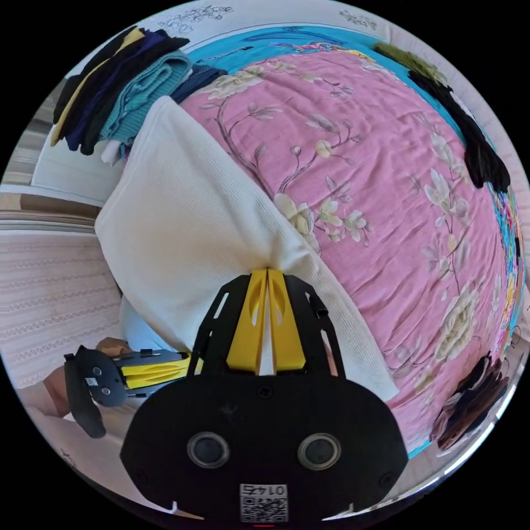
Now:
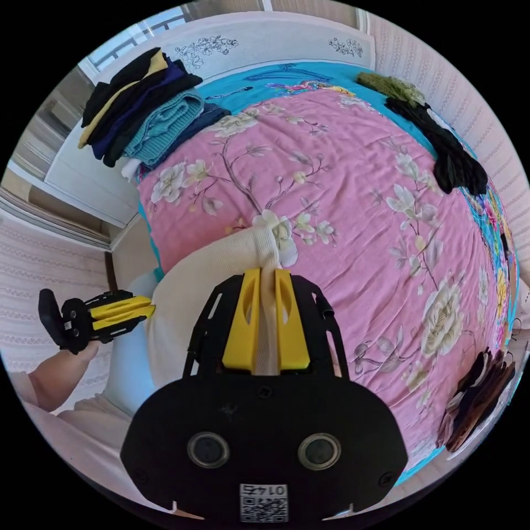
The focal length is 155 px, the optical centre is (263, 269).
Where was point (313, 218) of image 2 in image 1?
[342, 206]
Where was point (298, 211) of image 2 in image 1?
[323, 197]
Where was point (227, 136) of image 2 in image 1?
[223, 97]
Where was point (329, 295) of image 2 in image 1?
[355, 302]
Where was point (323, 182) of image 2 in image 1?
[354, 157]
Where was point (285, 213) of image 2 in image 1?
[305, 200]
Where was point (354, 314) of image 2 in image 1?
[379, 323]
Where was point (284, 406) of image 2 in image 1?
on the gripper
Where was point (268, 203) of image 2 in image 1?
[282, 185]
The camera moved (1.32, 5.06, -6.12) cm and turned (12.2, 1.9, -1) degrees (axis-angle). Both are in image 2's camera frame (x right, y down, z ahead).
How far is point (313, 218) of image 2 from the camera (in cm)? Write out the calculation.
Match in image 1: (342, 206)
Lens distortion: too large to triangulate
Depth by eye ≈ 26.8 cm
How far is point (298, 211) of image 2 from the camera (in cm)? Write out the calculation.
Match in image 1: (323, 197)
Lens distortion: too large to triangulate
Depth by eye ≈ 27.1 cm
